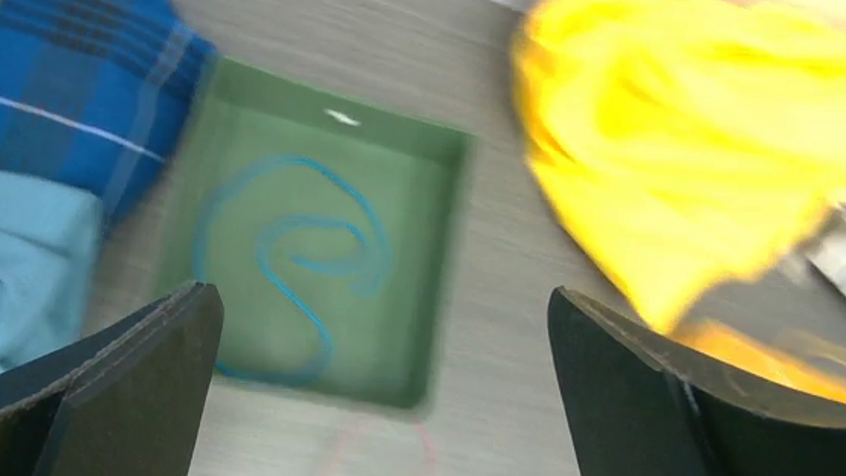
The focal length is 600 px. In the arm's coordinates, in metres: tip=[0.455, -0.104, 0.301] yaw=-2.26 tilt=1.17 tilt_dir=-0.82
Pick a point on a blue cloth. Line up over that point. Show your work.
Blue cloth: pixel (54, 70)
Going straight down, the gripper lands at: (270, 363)
Offset right in the picture ≈ -0.142 m
Offset up in the picture ≈ 0.165 m
Picture right, in the arm's axes = (cos(yaw), sin(yaw)) = (cos(-2.26), sin(-2.26)) = (-0.636, -0.772)
Picture up, in the arm's axes = (-sin(yaw), cos(yaw)) = (0.772, -0.636)
Move = offset right × picture right + offset up × picture up = -0.142 × (-0.636, -0.772) + 0.165 × (0.772, -0.636) = (0.218, 0.005) m
New position = tip + move = (0.455, -0.104) + (0.218, 0.005) = (0.673, -0.099) m
Distance to move = √(0.218² + 0.005²) = 0.218 m
Lined up already (within 0.02 m)? 0.218 ≥ 0.02, so no
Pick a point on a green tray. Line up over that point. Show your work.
Green tray: pixel (258, 118)
Going straight down, the gripper lands at: (270, 363)
Offset right in the picture ≈ -0.018 m
Offset up in the picture ≈ 0.177 m
Picture right, in the arm's axes = (cos(yaw), sin(yaw)) = (cos(-2.26), sin(-2.26)) = (-0.636, -0.772)
Picture up, in the arm's axes = (-sin(yaw), cos(yaw)) = (0.772, -0.636)
Move = offset right × picture right + offset up × picture up = -0.018 × (-0.636, -0.772) + 0.177 × (0.772, -0.636) = (0.148, -0.099) m
New position = tip + move = (0.455, -0.104) + (0.148, -0.099) = (0.603, -0.203) m
Distance to move = √(0.148² + (-0.099)²) = 0.178 m
Lined up already (within 0.02 m)? 0.178 ≥ 0.02, so no
